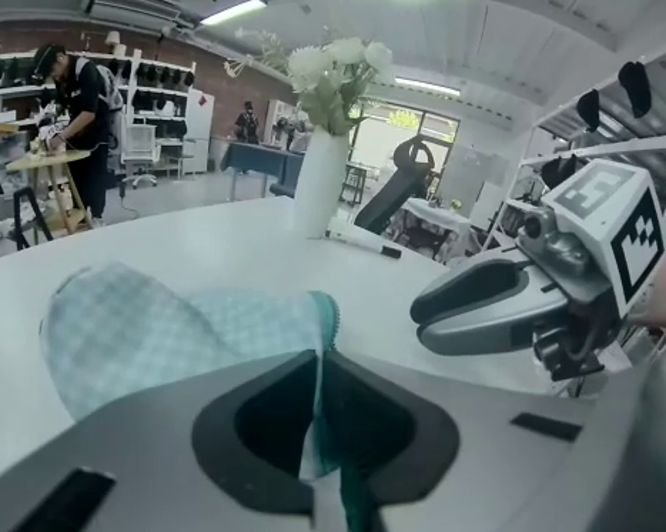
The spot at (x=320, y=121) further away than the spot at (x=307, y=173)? No
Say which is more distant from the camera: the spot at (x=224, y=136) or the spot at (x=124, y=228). The spot at (x=224, y=136)
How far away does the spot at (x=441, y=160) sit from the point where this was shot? 4548 millimeters
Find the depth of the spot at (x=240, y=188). 3123 millimeters
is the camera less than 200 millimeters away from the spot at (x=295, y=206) No
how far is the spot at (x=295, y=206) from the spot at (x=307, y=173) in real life 60 millimeters
